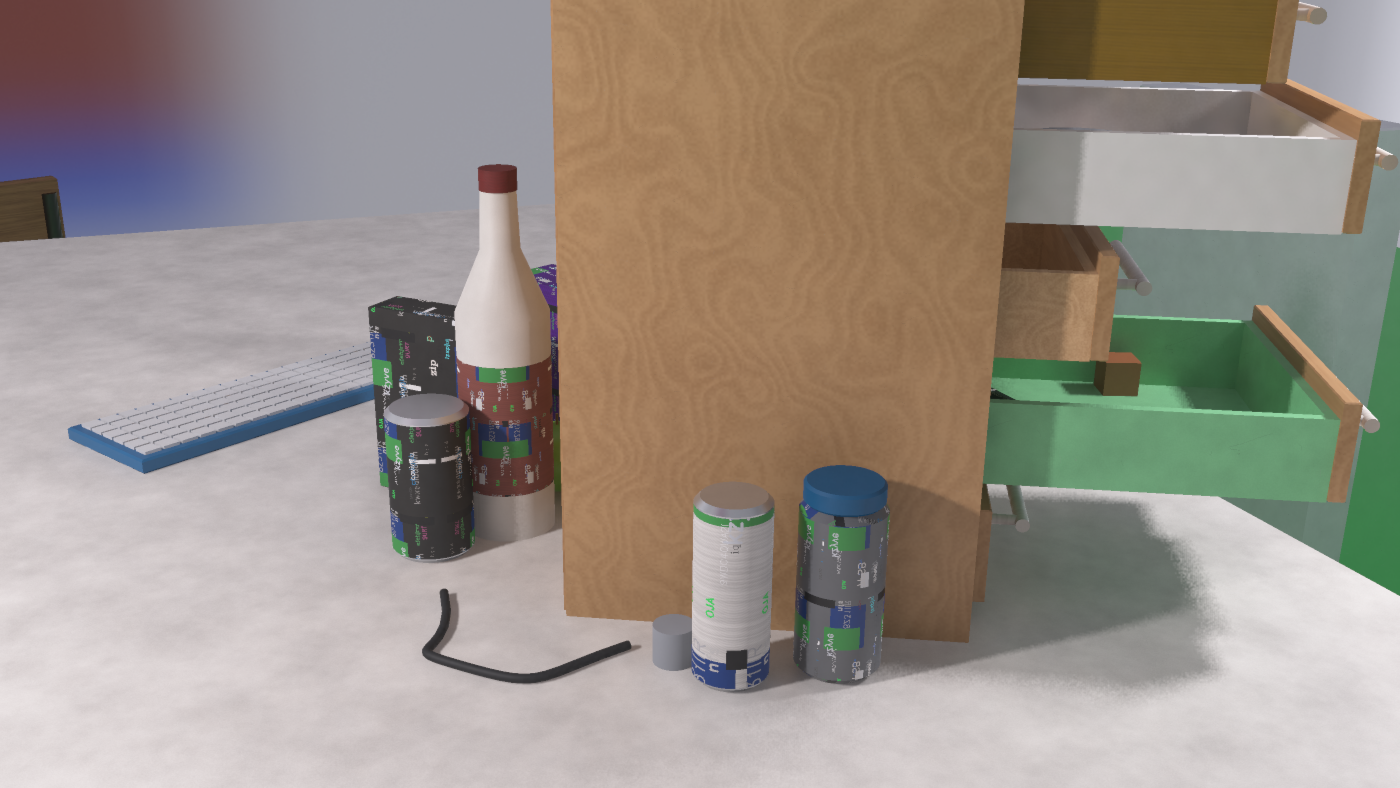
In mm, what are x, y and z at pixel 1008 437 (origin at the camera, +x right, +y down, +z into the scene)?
(216, 30, 986)

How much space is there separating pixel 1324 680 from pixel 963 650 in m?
0.244

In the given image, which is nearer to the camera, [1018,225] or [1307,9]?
[1307,9]

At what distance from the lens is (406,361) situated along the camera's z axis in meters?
1.204

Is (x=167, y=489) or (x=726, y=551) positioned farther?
(x=167, y=489)

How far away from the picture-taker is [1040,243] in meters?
1.166

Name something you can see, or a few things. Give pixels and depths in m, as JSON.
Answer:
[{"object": "bottle", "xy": [506, 373], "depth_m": 1.109}, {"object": "jar", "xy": [841, 573], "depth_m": 0.922}]

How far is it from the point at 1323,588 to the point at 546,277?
71.0 cm

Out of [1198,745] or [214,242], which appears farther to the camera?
[214,242]

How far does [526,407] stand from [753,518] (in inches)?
11.47

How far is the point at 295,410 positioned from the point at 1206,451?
2.833 ft

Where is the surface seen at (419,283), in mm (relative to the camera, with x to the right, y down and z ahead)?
(-378, -149, 1903)

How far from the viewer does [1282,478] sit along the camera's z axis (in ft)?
3.194

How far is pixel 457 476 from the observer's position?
110.3 cm

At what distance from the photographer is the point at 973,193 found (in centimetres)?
90.3

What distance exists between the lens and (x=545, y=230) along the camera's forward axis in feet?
7.233

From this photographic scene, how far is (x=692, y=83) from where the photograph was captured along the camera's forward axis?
0.900 m

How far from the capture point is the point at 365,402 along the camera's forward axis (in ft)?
4.802
